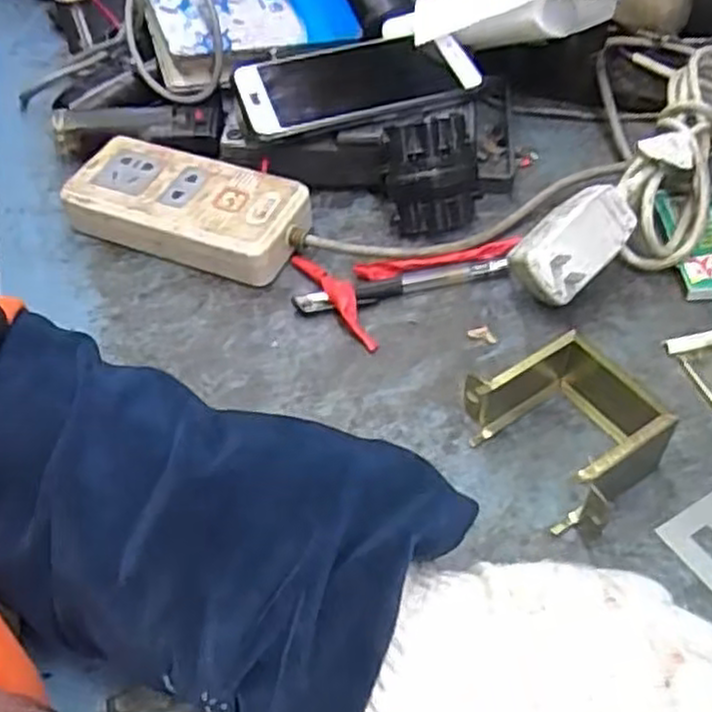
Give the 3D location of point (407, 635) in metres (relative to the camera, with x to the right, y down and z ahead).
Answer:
(0.016, 0.086, 0.235)

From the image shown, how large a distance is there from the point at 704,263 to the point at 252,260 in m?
0.263

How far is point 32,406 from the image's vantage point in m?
0.293

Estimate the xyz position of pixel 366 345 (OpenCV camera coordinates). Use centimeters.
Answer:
(0.6, -0.6, 43.1)

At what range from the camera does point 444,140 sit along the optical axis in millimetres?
459

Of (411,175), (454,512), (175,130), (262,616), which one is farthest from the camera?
(175,130)

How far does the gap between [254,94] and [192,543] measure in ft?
1.113

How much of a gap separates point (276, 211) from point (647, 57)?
31.8 cm

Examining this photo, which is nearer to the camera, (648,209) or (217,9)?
(648,209)

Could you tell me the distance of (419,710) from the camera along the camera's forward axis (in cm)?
22.0

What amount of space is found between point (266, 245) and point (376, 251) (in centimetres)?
6.7

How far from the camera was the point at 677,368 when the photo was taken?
1.342 feet

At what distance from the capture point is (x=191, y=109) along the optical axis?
55.2cm

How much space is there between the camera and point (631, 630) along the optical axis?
0.234 metres

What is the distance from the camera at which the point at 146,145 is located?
0.510 metres

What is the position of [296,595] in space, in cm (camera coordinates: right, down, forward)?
(-1.8, 7.3, 23.3)

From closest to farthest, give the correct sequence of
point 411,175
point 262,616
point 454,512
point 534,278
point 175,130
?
point 262,616
point 454,512
point 534,278
point 411,175
point 175,130

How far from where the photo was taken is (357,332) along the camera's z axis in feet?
1.427

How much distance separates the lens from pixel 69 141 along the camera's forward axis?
1.790 ft

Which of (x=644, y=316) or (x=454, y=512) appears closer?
(x=454, y=512)

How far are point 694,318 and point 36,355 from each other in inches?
13.48

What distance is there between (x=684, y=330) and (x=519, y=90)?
0.777 ft

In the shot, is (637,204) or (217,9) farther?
(217,9)
